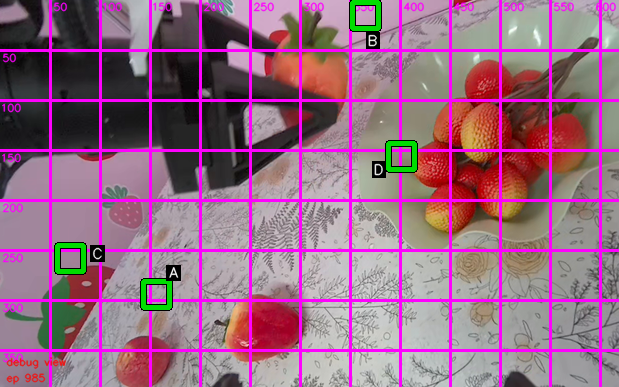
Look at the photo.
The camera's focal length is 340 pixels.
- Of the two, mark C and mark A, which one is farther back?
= mark C
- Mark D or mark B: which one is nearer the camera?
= mark D
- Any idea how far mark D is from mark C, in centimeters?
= 69.3
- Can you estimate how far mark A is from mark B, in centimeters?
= 54.0
